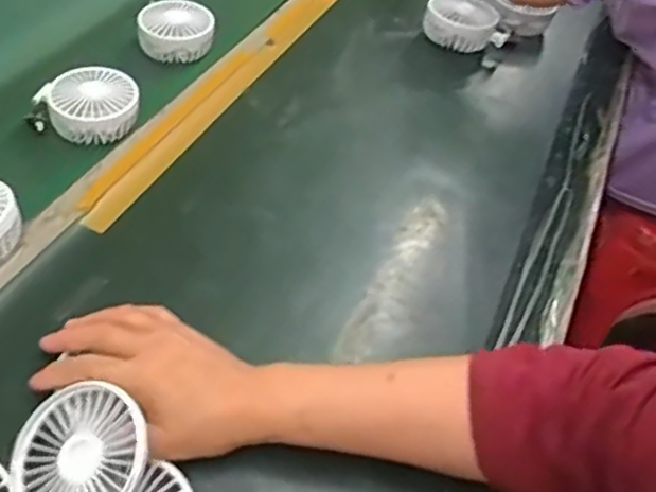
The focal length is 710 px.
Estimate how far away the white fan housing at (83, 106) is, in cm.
71.4
